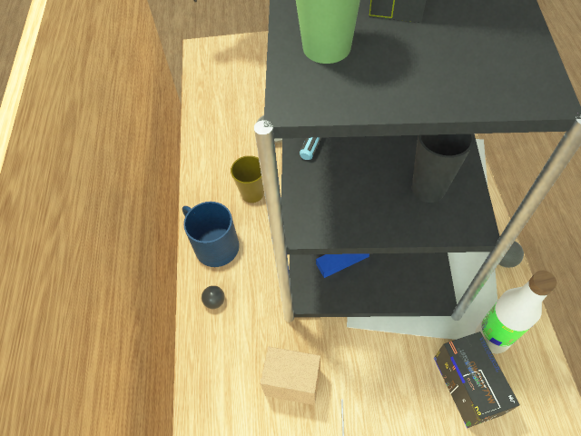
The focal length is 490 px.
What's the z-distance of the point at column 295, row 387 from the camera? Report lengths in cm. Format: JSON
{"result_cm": 74.5}

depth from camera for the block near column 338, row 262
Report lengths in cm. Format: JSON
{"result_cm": 90.3}

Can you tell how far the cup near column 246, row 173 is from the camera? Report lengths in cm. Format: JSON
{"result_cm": 102.5}

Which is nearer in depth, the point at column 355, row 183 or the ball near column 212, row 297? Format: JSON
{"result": "point at column 355, row 183"}

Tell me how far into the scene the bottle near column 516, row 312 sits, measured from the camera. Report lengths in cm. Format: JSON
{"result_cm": 71.6}

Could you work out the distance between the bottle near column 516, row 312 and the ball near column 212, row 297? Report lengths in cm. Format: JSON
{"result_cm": 49.3}

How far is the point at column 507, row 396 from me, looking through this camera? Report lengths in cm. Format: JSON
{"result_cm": 73.1}

